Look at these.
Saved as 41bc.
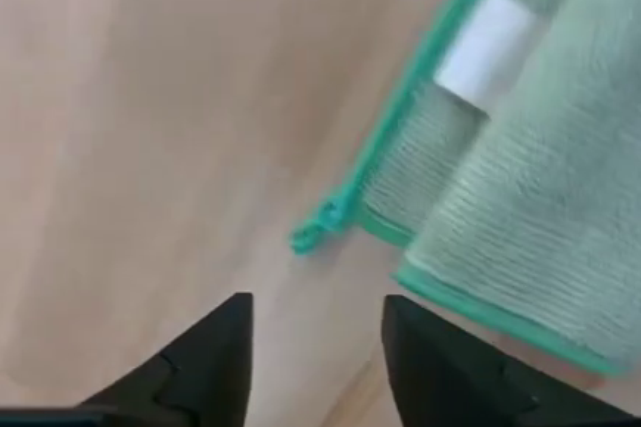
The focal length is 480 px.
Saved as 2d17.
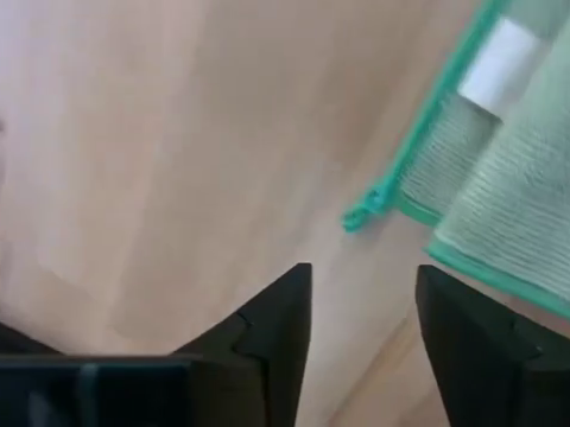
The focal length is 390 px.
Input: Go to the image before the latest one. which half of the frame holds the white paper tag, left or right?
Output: right
